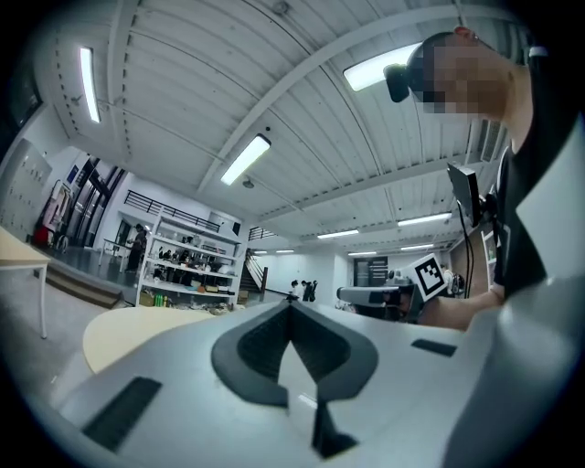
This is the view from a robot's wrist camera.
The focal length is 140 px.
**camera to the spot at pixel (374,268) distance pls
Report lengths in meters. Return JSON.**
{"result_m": 5.84}

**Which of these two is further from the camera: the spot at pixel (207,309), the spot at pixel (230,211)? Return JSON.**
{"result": "spot at pixel (230,211)"}

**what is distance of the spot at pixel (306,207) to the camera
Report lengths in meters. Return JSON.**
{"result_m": 3.05}

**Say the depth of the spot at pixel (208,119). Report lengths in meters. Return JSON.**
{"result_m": 1.35}

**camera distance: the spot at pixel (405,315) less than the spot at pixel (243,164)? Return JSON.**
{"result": true}

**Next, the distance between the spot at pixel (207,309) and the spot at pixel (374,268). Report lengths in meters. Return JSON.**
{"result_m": 6.60}

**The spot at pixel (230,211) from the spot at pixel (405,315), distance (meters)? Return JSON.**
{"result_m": 3.98}

